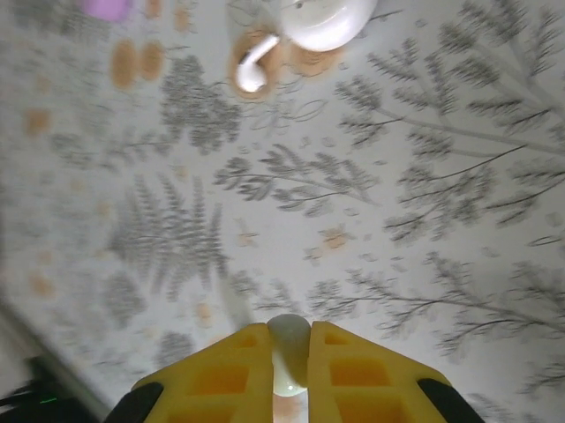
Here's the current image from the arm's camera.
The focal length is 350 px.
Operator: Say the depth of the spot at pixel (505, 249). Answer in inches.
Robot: 5.2 in.
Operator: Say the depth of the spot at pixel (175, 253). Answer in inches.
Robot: 10.1 in.
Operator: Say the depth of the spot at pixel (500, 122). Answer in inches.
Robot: 5.1 in.
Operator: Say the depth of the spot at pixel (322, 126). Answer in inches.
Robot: 6.9 in.
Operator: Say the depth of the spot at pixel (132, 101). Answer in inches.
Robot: 10.9 in.
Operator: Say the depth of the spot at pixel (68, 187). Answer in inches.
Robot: 14.3 in.
